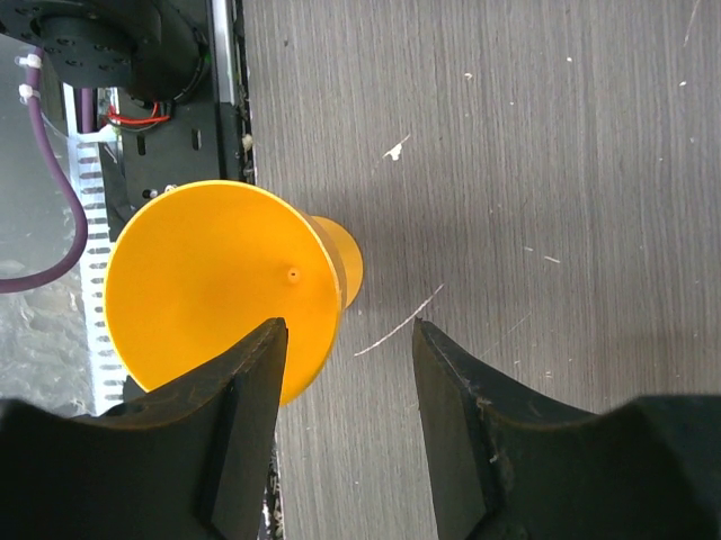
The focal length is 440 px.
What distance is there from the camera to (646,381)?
297 millimetres

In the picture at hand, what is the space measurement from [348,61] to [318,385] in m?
0.228

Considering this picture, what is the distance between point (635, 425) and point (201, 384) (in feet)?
0.250

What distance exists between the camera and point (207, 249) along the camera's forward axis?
7.69 inches

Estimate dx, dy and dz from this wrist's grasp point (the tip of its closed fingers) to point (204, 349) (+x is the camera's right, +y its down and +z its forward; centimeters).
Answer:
(-6.5, 1.5, 4.8)

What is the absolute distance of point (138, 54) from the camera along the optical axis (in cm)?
21.7

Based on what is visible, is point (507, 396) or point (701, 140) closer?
point (507, 396)

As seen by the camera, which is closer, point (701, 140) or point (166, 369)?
point (166, 369)

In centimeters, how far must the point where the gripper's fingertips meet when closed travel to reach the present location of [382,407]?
18.4

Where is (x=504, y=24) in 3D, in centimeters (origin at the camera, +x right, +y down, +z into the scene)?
(9.9, -16.6, 29.0)

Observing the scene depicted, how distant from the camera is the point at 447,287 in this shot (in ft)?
1.002

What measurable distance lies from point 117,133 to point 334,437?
0.883 ft

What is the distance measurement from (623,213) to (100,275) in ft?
1.215

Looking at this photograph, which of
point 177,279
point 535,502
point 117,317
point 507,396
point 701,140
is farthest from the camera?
point 701,140

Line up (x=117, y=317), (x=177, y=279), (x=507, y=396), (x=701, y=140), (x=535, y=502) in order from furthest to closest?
(x=701, y=140) > (x=177, y=279) > (x=117, y=317) > (x=507, y=396) > (x=535, y=502)

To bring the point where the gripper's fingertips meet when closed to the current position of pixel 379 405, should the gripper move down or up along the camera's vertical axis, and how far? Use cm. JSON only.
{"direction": "down", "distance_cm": 7.5}

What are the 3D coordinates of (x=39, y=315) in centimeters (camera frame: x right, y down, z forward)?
(-24.1, 3.1, 33.5)

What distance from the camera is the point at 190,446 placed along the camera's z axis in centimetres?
6.3

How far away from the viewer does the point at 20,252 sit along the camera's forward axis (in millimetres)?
333

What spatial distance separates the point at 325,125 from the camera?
30.6 cm

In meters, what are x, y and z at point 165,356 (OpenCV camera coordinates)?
(-0.075, 0.032, 0.175)

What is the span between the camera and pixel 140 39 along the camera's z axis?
0.670ft

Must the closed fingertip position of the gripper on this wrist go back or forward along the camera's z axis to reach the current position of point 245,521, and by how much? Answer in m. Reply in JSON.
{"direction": "back", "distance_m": 0.056}

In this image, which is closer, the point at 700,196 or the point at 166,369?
the point at 166,369

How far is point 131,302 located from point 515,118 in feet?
0.843

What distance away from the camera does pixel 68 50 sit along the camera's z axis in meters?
0.195

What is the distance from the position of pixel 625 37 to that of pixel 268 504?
0.407 m
